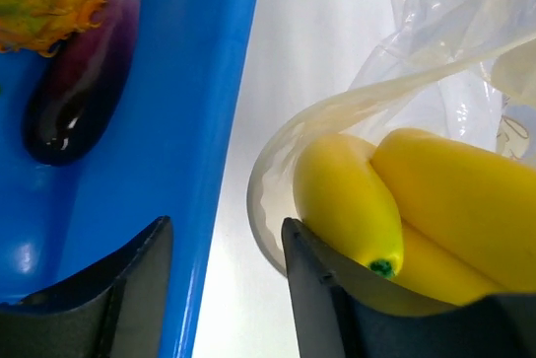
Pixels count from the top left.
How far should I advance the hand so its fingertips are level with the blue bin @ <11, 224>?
approx. 2 inches

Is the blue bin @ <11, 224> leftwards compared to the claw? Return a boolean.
true

